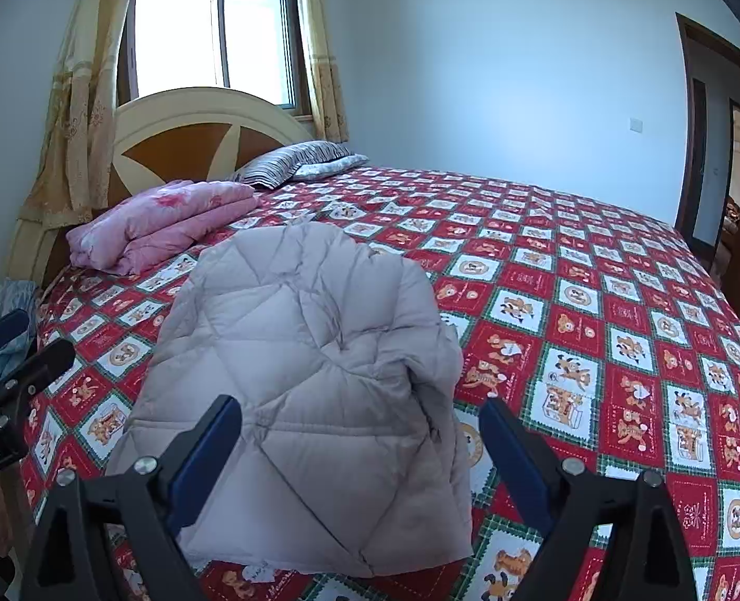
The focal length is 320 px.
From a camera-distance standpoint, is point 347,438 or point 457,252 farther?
point 457,252

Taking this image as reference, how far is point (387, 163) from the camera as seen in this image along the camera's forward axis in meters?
2.330

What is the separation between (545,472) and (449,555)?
12.7 centimetres

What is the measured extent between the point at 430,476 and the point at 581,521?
5.02 inches

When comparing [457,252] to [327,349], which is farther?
[457,252]

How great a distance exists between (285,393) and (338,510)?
80mm

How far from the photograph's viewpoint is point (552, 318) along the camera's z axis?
1.351ft

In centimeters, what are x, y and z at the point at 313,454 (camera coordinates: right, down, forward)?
(-3.0, 8.4, 15.7)

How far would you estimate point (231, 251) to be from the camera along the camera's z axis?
32.4 centimetres

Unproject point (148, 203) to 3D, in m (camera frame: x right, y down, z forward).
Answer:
(-0.564, -0.255, 0.650)

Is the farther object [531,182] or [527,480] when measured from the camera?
[531,182]

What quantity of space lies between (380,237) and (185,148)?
1.045 metres

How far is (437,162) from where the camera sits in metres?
2.149

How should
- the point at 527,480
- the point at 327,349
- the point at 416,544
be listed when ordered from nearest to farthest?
the point at 527,480 < the point at 416,544 < the point at 327,349

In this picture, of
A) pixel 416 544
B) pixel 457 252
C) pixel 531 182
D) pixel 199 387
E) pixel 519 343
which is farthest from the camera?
pixel 531 182

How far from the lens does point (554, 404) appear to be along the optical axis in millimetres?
286

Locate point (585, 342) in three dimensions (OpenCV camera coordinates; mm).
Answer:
(298, 54, 366)

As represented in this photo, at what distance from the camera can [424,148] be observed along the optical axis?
2.137 metres

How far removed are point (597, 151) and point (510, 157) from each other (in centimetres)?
63.6

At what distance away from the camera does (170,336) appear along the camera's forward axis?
0.908ft

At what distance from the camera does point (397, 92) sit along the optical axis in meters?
1.984

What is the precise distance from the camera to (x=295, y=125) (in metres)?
1.587

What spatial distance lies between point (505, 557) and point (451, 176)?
1.373 metres
